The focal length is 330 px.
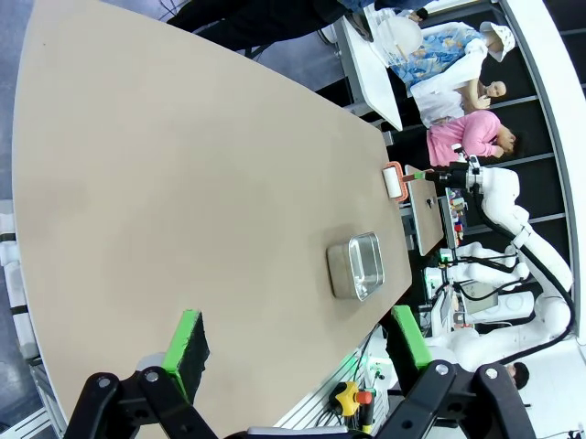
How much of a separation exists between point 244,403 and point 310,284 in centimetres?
25.0

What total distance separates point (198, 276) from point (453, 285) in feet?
7.150

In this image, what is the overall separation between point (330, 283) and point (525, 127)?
4.231 meters

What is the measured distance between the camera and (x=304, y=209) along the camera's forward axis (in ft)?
1.995

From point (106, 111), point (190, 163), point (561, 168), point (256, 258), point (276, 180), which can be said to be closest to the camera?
point (106, 111)

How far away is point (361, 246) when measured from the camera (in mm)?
710

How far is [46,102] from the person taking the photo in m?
0.240

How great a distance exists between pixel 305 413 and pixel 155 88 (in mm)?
764

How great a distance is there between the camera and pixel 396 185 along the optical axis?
1.082 m

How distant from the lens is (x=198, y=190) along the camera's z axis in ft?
1.311

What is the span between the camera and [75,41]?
266 millimetres

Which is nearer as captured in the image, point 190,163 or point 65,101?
point 65,101

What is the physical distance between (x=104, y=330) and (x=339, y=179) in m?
0.613

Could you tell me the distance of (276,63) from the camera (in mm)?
2470

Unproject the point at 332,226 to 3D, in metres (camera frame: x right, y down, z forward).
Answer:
(0.085, 0.004, 0.693)

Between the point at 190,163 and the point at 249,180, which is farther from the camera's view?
the point at 249,180

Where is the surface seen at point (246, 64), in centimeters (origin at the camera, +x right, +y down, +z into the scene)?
(-8.0, -27.9, 53.1)

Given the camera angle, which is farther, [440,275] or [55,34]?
[440,275]

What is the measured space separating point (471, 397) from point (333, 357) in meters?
0.554

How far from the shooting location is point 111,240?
29.0 cm

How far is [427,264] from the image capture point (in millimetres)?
2086

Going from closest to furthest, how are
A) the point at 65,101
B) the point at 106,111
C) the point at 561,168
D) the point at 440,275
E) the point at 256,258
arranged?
the point at 65,101 < the point at 106,111 < the point at 256,258 < the point at 440,275 < the point at 561,168

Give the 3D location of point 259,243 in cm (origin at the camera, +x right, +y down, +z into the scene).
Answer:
(-4.8, 2.8, 48.2)
